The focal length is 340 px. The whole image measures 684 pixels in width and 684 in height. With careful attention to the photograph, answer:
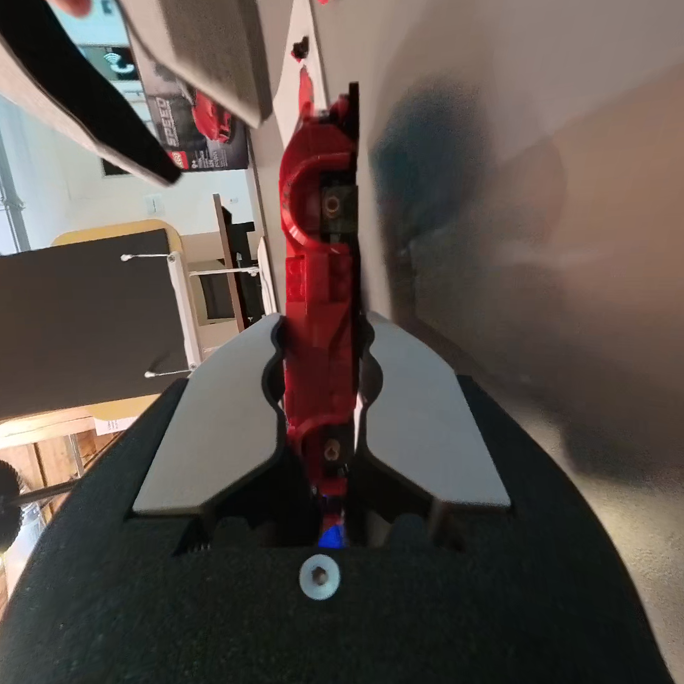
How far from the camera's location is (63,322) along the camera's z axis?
1.891 ft

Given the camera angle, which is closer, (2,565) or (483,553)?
(483,553)

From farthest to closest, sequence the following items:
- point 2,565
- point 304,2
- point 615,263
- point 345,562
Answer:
point 2,565 > point 304,2 > point 615,263 > point 345,562

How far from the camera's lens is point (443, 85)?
11.0cm

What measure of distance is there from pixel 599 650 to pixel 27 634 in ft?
0.256

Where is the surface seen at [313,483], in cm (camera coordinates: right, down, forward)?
(-1.1, 4.9, 11.9)

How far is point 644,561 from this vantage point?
7.9cm

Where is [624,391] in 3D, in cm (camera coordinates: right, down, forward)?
(5.9, 1.1, 7.7)

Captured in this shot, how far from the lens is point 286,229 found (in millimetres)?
115

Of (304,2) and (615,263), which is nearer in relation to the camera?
(615,263)

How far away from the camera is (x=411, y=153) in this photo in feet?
0.438

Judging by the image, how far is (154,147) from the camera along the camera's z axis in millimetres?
90

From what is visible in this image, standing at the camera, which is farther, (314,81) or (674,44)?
(314,81)

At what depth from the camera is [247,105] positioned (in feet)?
0.225

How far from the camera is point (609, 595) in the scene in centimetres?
5.3

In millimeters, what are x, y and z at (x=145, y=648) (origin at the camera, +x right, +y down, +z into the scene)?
(-25, 39, 42)

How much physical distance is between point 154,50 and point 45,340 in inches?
28.42

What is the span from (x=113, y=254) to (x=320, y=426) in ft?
2.050

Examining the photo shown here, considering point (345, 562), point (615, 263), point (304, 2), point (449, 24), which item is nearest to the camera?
point (345, 562)

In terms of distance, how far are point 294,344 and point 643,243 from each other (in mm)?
92

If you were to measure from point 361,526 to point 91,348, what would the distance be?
0.663 m

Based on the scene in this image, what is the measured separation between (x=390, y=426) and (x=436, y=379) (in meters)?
0.022

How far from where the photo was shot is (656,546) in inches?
3.01
